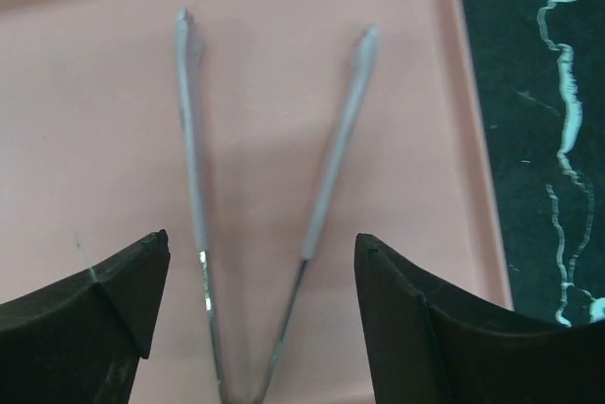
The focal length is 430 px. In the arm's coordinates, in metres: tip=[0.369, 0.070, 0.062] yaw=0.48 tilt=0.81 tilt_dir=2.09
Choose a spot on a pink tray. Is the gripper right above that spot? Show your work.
Pink tray: at (23, 142)
Going straight down, the gripper lands at: (266, 224)
Offset right in the image ≈ -0.110 m
Offset up in the image ≈ 0.037 m
Image right, in the arm's axes = (cos(yaw), sin(yaw)) = (cos(0.48), sin(0.48)) = (0.887, 0.462)
Image up, in the arm's axes = (-sin(yaw), cos(yaw)) = (-0.462, 0.887)
Move = offset right * image right + offset up * image up = -0.110 * (0.887, 0.462) + 0.037 * (-0.462, 0.887) = (-0.115, -0.018) m
New position = tip + move = (0.369, 0.070) + (-0.115, -0.018) = (0.254, 0.052) m
Distance to move = sqrt((-0.115)^2 + (-0.018)^2) = 0.116 m
Lined up (within 0.02 m)? 0.116 >= 0.02, so no
